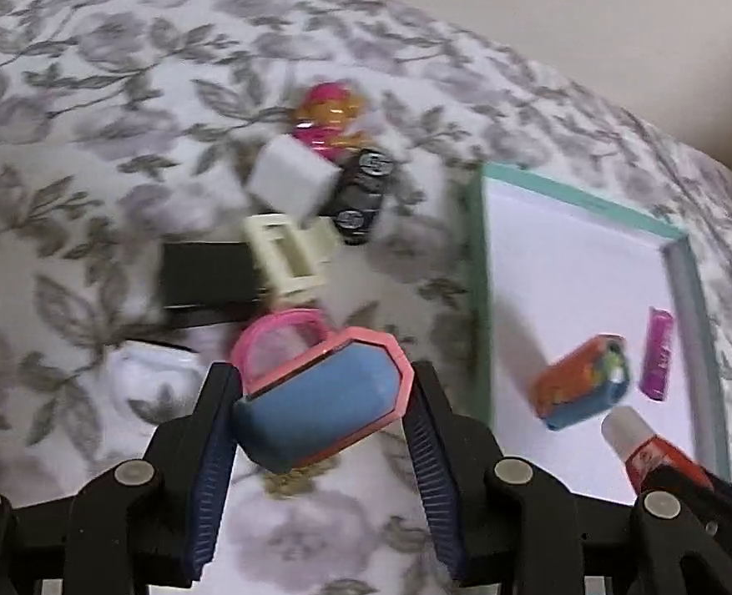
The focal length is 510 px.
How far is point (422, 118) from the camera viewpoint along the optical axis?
40.1 cm

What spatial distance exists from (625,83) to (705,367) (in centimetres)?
34.9

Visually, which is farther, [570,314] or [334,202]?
[570,314]

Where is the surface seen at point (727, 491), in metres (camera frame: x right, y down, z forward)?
(0.151, 0.083, 0.163)

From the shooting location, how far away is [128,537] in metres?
0.062

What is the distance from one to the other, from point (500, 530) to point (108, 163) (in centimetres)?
31.8

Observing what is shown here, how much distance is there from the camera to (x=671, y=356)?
14.74 inches

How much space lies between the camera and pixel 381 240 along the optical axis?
1.105 ft

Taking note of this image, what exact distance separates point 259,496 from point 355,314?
0.121m

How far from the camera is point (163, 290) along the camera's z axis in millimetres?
246

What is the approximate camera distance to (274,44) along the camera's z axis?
0.393 metres

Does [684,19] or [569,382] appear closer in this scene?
[569,382]

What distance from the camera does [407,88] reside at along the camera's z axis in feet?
1.350

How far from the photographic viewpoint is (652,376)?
0.350m

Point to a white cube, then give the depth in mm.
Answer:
[290,173], 295 mm

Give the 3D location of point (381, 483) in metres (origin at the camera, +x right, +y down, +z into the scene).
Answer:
(0.010, 0.102, 0.268)

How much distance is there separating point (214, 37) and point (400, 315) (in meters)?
0.278

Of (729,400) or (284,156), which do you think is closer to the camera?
(284,156)
